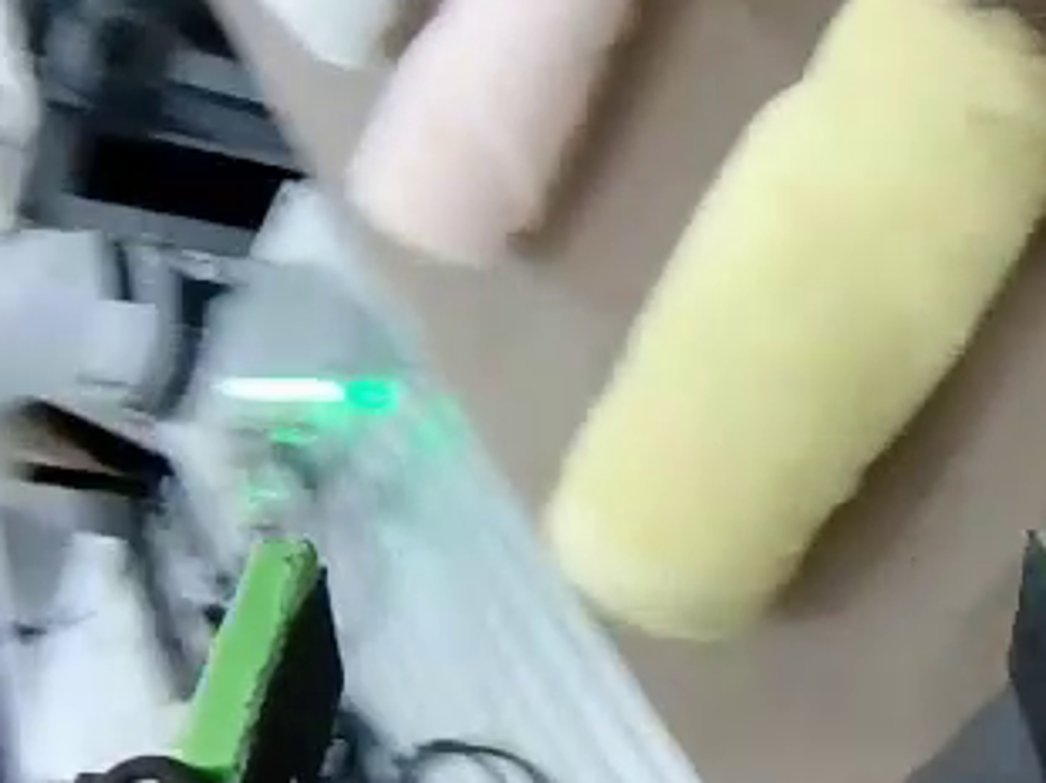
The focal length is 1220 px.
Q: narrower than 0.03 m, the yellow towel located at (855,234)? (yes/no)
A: No.
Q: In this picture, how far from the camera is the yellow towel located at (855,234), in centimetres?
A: In this image, the depth of the yellow towel located at (855,234) is roughly 32.3 cm.
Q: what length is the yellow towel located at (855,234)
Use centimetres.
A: At full length, the yellow towel located at (855,234) measures close to 21.0 cm.
